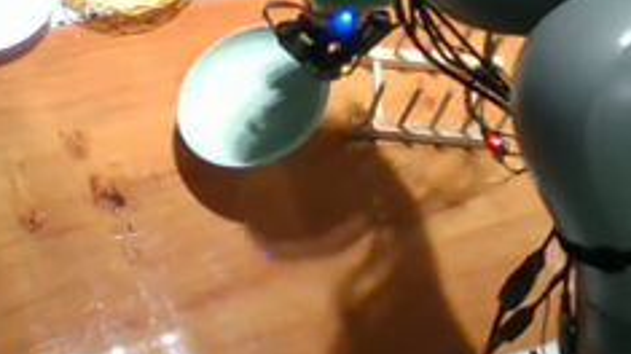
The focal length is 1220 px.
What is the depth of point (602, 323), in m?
0.914
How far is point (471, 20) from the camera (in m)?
0.959
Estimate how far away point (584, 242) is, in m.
0.869
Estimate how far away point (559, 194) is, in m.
0.839
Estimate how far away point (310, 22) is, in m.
1.329
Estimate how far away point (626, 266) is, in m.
0.859
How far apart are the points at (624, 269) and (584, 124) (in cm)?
13.2
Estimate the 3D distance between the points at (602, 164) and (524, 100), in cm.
6.8
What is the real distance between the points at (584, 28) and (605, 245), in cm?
15.6
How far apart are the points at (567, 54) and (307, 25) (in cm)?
56.3
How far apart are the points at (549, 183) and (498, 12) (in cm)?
16.5
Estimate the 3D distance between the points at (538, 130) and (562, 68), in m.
0.045
